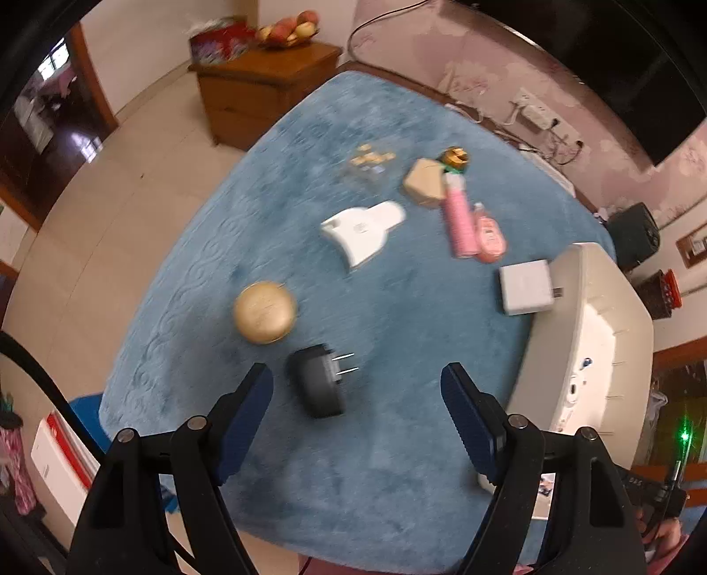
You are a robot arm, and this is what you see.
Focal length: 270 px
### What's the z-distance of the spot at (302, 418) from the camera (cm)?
21

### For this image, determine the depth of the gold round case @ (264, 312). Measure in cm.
22

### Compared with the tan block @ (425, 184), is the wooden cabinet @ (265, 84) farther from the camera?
yes

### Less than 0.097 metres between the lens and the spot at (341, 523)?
no

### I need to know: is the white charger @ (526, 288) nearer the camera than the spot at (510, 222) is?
yes

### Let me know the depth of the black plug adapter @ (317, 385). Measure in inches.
8

